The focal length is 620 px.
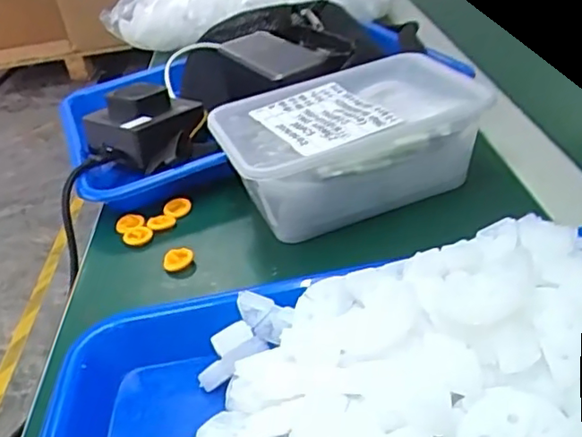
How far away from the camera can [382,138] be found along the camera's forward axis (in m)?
0.373

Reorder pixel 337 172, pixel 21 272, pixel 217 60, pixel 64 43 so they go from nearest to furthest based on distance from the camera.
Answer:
pixel 337 172 → pixel 217 60 → pixel 21 272 → pixel 64 43

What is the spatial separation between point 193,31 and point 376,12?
219mm

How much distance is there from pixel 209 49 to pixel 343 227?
30.8 cm

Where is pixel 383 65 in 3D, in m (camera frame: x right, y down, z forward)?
(0.068, -0.113, 0.460)

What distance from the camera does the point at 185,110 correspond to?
51.9cm

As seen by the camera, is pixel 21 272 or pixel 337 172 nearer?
pixel 337 172

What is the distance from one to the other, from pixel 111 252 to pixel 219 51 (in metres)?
0.258

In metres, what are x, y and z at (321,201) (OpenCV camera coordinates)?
(0.019, -0.011, 0.384)

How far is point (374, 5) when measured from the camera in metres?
0.729

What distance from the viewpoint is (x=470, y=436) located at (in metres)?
0.208

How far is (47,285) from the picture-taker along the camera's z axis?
1.593m

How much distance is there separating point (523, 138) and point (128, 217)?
277 millimetres

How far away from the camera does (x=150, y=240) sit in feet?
1.402

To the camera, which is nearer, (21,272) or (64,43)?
(21,272)

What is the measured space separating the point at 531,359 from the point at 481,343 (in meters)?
0.018

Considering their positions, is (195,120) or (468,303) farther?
(195,120)

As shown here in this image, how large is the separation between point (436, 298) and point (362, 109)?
19.7 centimetres

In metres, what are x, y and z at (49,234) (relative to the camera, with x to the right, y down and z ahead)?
(-0.698, 0.045, 1.802)

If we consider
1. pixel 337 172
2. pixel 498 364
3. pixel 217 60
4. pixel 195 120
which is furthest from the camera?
pixel 217 60

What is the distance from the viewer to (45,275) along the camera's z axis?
1.603m

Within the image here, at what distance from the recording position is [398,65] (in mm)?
457

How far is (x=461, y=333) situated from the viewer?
230 millimetres
